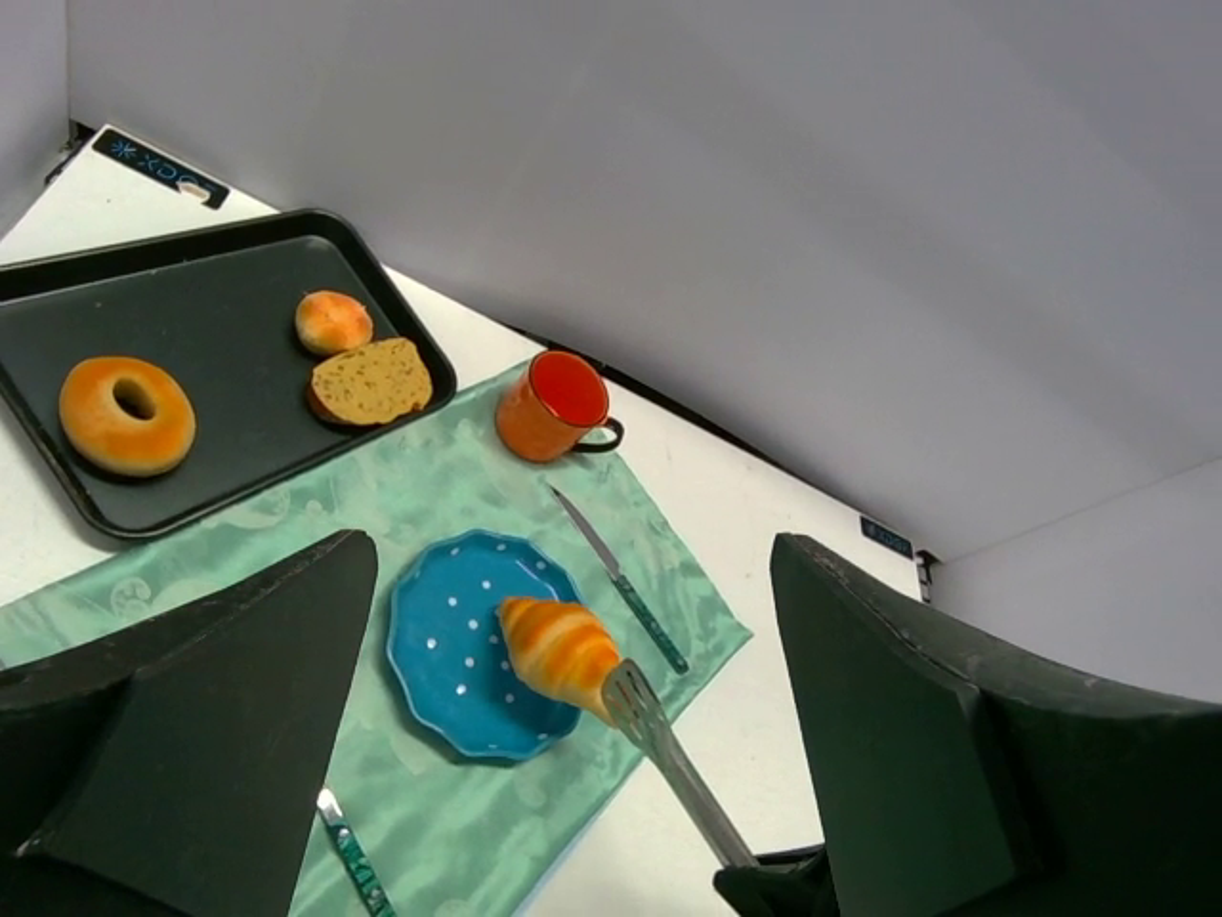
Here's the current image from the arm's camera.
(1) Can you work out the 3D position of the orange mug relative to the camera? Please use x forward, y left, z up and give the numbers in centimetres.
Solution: (71.1, 3.9, 5.6)
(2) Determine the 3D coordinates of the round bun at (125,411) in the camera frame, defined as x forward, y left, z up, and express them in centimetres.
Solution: (55.7, 35.4, 4.0)
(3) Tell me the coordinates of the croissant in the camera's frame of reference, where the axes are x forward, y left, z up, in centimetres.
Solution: (57.9, 2.6, -14.3)
